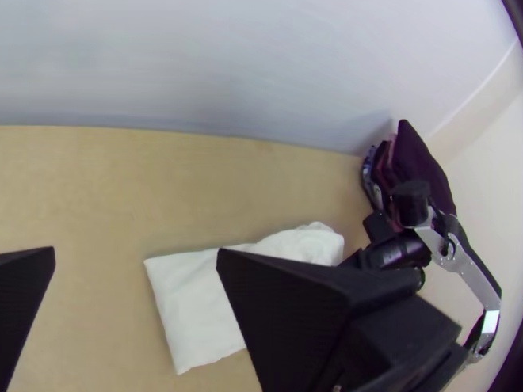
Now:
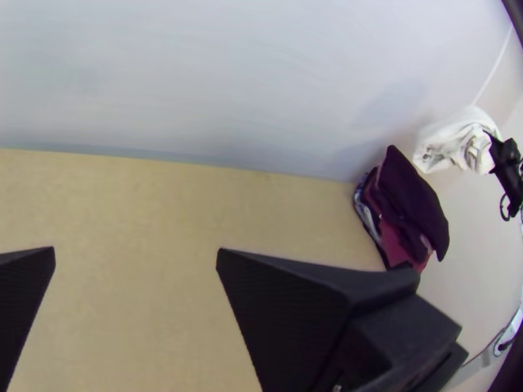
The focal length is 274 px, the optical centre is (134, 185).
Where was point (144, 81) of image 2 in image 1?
[121, 33]
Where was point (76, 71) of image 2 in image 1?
[33, 24]
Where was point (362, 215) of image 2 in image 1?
[371, 194]
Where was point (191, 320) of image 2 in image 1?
[186, 330]
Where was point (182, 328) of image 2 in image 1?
[176, 340]
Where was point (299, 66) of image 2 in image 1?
[315, 21]
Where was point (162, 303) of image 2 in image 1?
[150, 313]
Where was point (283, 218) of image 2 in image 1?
[289, 198]
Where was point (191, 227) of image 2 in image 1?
[183, 214]
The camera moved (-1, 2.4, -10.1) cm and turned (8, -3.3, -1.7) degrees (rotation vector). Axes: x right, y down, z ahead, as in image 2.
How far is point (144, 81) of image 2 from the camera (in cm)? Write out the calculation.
Match in image 1: (121, 33)
Lens distortion: too large to triangulate
Depth by eye ≈ 45.7 cm
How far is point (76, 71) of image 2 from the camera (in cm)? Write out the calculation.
Match in image 1: (33, 24)
Lens distortion: too large to triangulate
Depth by eye ≈ 43.2 cm
